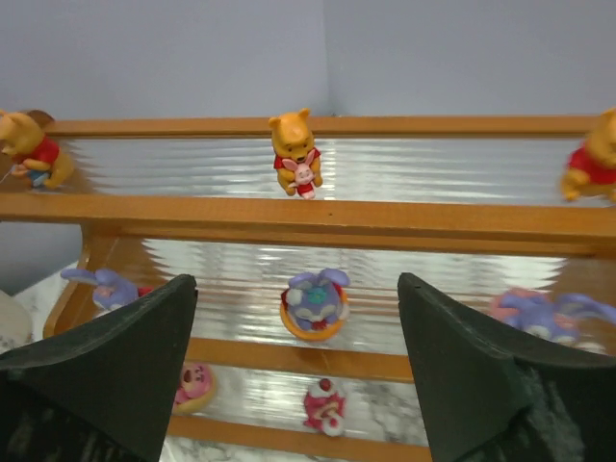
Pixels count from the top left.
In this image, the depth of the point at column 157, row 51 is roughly 0.523 m.
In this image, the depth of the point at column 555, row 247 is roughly 0.336 m.
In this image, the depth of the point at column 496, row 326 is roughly 0.091 m.
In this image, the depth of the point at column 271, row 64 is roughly 0.647 m.
